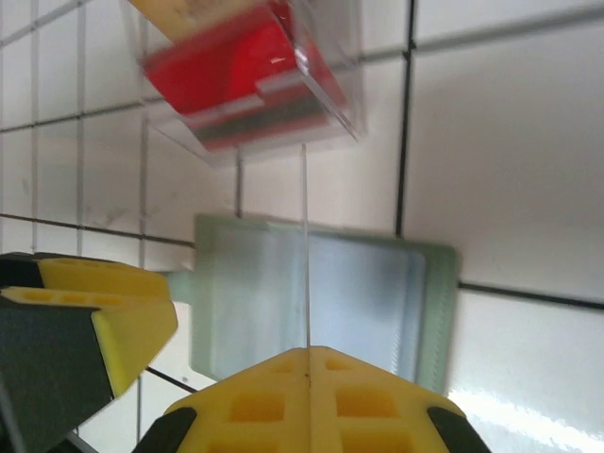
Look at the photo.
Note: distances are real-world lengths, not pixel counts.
The spot at 454,226 lies at a distance from the spot at 226,258 of about 12.9 cm.
The camera depth at the spot at 226,258 is 22.2 cm.
The z-distance from the camera to the spot at 454,226 is 15.3 cm.
The camera depth at the spot at 218,119 is 18.3 cm.
Relative to the camera, the spot at 552,316 sits at a depth of 13.5 cm.
The distance separating the spot at 37,272 and the spot at 225,235 is roughly 9.6 cm.
The segment joining the spot at 552,316 and the spot at 218,119 has a length of 16.5 cm.
